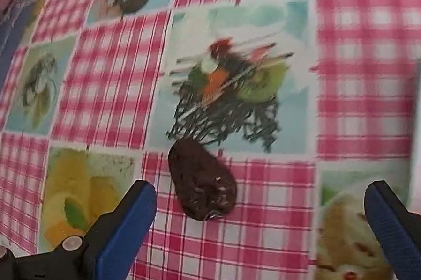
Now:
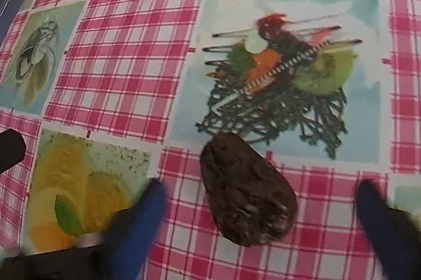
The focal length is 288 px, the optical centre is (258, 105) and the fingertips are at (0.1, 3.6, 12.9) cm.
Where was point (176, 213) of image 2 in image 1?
[156, 202]
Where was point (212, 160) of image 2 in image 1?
[175, 158]
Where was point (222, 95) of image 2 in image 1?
[185, 108]
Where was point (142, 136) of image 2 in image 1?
[128, 145]
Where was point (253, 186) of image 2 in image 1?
[200, 174]
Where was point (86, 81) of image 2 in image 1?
[83, 104]
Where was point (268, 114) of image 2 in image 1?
[219, 121]
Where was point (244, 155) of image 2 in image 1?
[196, 152]
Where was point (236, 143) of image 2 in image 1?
[191, 144]
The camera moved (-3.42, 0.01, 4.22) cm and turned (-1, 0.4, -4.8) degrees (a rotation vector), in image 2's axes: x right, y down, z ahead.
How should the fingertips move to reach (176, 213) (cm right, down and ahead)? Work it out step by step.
In image 1: (156, 202)
Lens distortion: too large to triangulate
Depth by eye ≈ 14.4 cm
Right of the camera ≈ -4.4 cm
Down from the camera ≈ 5.8 cm
Offset = (right, down, depth) - fingertips = (-4.4, 5.8, 14.4) - (0.1, 3.6, 12.9) = (-4.5, 2.2, 1.5) cm
Would closing now pinch that exact spot? no
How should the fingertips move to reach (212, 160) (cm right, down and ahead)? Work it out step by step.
In image 1: (175, 158)
Lens distortion: small
Without the rotation = (175, 158) rotated by (1, -0.4, 4.8) degrees = (169, 146)
Parallax in x = 169 - 212 = -43 px
Pixels from centre = 169 - 258 = -89 px
Depth = (focal length × move right - pixels from centre × move ahead) / parallax = (288 × (-3.42) - (-89) × 4.22) / (-43) = (-984.96 - (-375.58)) / (-43) = -609.38 / (-43) = 14.2 cm
Right of the camera = (x - centre x) × depth / focal length = (212 - 258) × 14.2 / 288 = -2.3 cm
Down from the camera = (y - centre y) × depth / focal length = (160 - 105) × 14.2 / 288 = 2.7 cm
Offset = (right, down, depth) - fingertips = (-2.3, 2.7, 14.2) - (0.1, 3.6, 12.9) = (-2.4, -0.9, 1.3) cm
Would closing now pinch that exact spot? maybe
